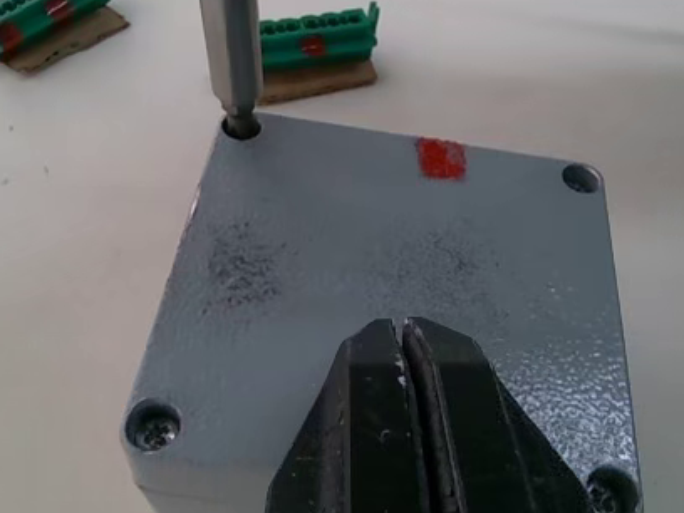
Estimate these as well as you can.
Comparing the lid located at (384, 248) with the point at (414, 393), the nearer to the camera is the point at (414, 393).
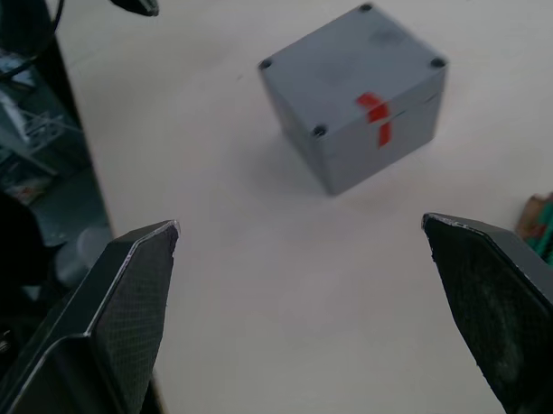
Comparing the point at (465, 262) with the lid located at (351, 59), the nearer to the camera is the point at (465, 262).
